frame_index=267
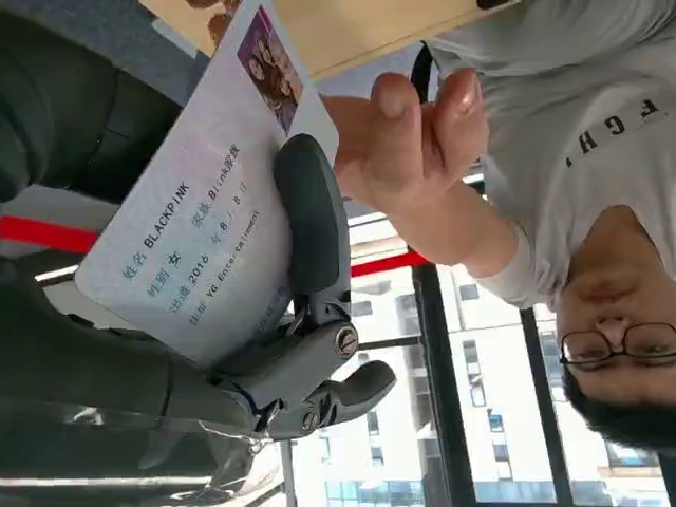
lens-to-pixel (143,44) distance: 156 cm
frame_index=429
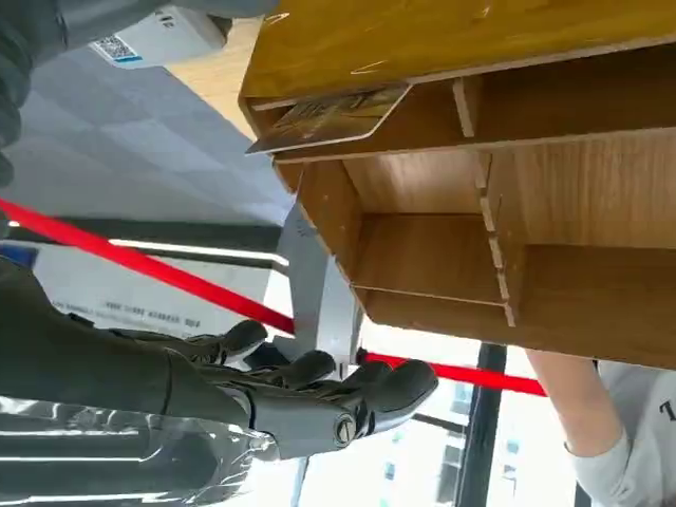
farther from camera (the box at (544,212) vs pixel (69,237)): pixel (69,237)
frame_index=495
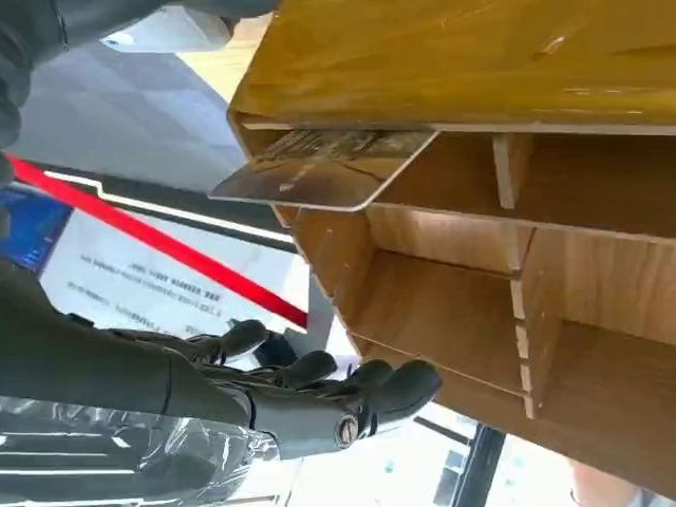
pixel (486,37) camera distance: 12 cm
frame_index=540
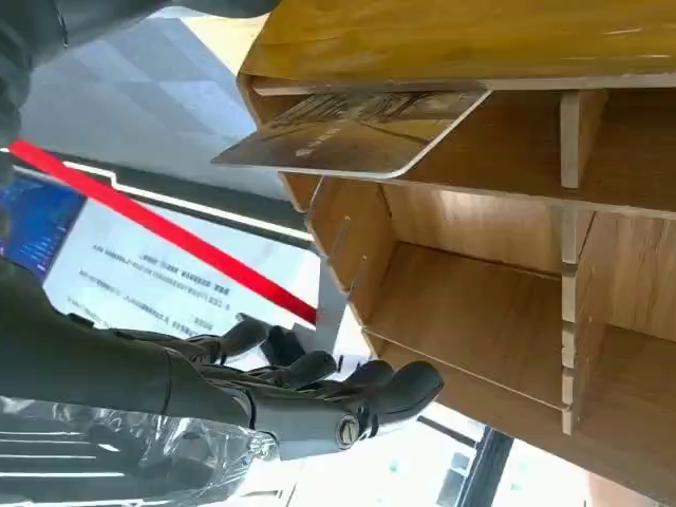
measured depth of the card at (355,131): 10 cm
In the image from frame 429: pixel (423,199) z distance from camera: 28 cm
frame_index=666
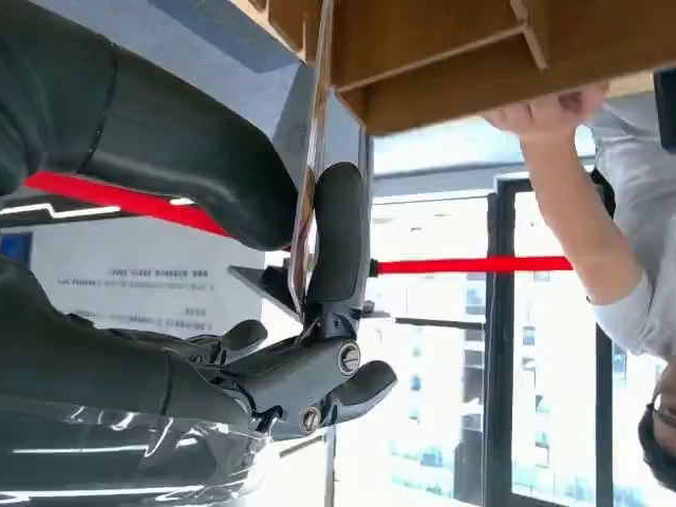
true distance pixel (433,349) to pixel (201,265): 191 cm
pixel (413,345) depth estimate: 366 cm
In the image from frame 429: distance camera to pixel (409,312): 29 cm
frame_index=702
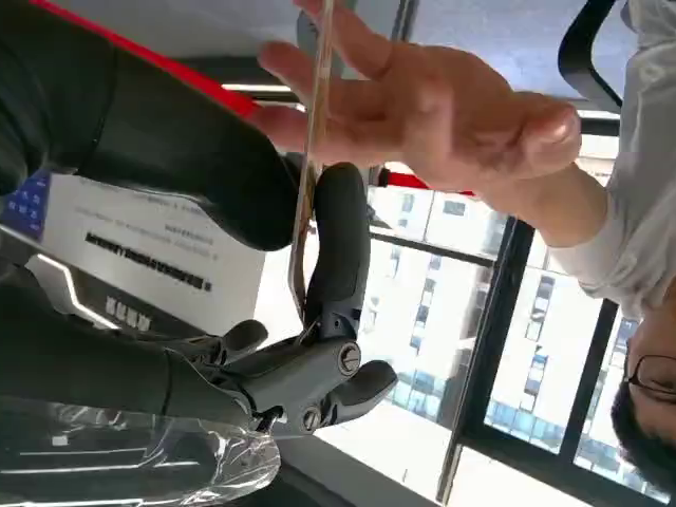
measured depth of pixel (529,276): 325 cm
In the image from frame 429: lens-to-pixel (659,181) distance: 21 cm
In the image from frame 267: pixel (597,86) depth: 69 cm
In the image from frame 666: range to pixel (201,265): 347 cm
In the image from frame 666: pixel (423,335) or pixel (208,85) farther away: pixel (423,335)
